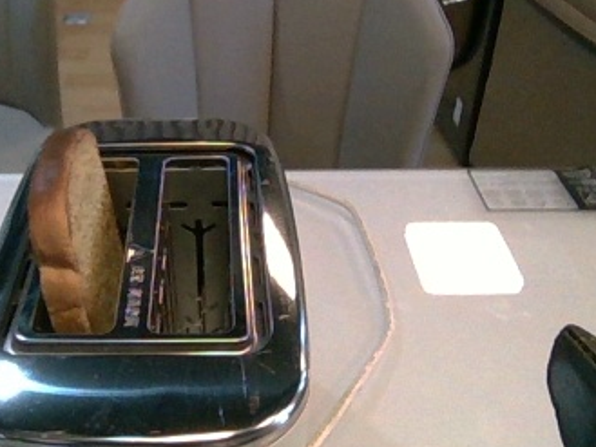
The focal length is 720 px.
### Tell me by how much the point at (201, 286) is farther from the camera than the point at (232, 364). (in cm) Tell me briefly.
That's about 17.5cm.

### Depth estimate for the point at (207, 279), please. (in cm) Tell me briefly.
Maybe 46.3cm.

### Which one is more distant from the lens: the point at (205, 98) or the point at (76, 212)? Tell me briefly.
The point at (205, 98) is the farther one.

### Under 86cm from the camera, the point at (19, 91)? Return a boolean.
False

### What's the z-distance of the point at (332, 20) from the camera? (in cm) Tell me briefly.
109.9cm or so.

